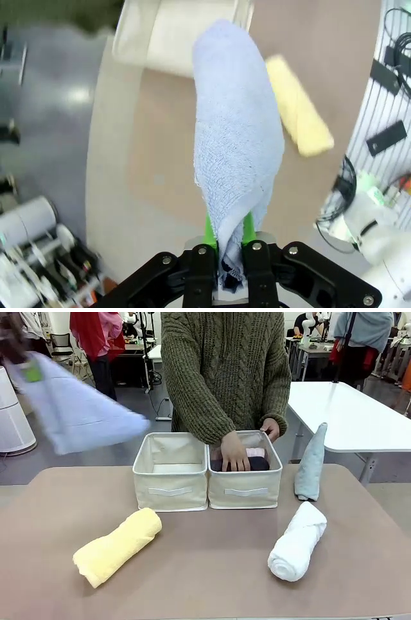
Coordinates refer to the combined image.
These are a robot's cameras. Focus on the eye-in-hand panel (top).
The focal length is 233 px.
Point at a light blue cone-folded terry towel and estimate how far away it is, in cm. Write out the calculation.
Location: (237, 128)
Endpoints: (193, 156), (282, 156)
Span in the image = 282 − 193 = 89 px
Real span ≈ 5.9 cm
Distance = focal length × real span ÷ span in the image = 233 × 5.9 ÷ 89 = 15.4 cm
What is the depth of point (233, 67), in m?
0.164
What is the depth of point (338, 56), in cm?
46.2
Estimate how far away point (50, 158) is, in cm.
226.6
